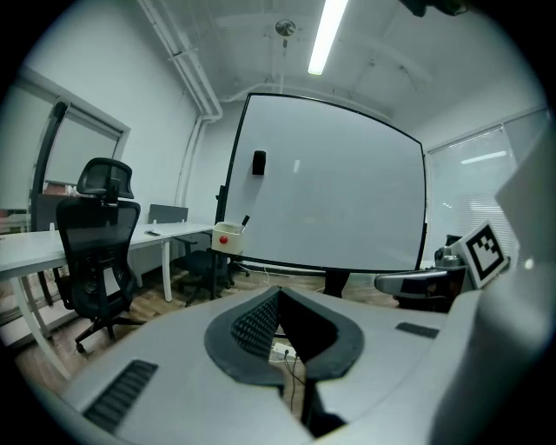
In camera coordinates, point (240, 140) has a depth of 56.9 cm.
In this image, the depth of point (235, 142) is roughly 57.0 cm.
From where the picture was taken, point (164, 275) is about 106.9 cm away.
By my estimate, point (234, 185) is 57.7 cm from the camera.
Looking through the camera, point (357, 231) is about 58.0 cm away.
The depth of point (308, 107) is 55.9 cm.
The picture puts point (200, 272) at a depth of 116.5 cm.
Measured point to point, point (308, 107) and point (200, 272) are 158.5 cm apart.
